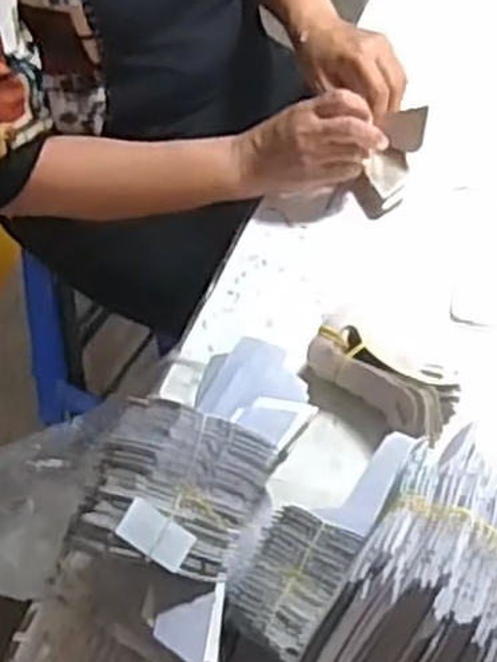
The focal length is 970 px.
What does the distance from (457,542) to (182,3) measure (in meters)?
0.65

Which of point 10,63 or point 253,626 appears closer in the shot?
point 253,626

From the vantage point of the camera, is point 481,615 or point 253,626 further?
point 253,626

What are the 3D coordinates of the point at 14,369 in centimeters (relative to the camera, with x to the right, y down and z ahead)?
(-41.6, 6.9, 175.4)

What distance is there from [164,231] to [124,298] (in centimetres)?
10.4

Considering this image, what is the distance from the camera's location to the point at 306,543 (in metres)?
0.55

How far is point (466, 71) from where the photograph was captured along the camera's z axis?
96.8cm

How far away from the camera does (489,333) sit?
81.1cm

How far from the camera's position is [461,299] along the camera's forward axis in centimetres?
82.9

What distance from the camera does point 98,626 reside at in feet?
2.16

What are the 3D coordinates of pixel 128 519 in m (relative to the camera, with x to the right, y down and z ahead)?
(-0.062, 0.099, 0.512)

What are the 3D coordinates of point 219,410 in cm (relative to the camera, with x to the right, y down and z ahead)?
(-1.9, 5.4, 65.9)

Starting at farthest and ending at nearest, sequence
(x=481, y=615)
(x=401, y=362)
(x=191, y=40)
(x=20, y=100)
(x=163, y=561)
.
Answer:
(x=191, y=40), (x=20, y=100), (x=401, y=362), (x=163, y=561), (x=481, y=615)

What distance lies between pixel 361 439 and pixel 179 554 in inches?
9.65

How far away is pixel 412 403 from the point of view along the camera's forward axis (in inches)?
28.18

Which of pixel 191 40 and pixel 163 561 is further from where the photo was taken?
pixel 191 40

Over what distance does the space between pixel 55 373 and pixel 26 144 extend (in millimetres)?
601

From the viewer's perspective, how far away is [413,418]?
714 mm

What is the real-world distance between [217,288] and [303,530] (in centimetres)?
30.7

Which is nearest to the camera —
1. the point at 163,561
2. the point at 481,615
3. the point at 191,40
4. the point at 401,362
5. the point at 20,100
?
the point at 481,615

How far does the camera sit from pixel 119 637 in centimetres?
62.6

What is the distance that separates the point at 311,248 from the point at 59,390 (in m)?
0.65

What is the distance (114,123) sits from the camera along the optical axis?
0.94 metres
